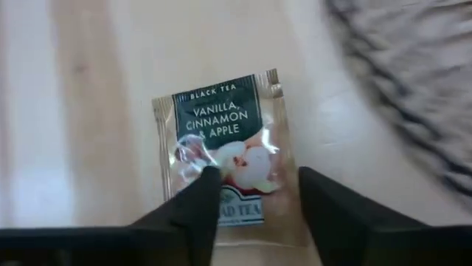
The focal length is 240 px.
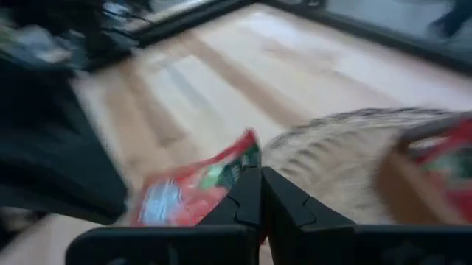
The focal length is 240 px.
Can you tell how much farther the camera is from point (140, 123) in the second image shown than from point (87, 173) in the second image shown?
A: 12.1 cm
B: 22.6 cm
B
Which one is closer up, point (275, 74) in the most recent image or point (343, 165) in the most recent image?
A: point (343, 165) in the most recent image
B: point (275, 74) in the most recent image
A
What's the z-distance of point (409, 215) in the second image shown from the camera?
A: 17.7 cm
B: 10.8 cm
A
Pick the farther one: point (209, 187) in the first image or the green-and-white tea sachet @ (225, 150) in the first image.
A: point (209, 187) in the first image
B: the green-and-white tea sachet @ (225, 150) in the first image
B
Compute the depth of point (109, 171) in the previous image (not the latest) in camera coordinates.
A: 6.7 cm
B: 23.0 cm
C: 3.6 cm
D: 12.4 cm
D
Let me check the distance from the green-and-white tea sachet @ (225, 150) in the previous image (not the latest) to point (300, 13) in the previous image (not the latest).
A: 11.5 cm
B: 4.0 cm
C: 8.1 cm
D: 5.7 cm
C
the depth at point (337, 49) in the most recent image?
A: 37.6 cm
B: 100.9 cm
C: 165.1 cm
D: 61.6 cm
A
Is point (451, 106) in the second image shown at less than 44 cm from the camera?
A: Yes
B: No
A
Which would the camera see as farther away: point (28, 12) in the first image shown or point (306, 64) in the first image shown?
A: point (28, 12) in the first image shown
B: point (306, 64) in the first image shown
A
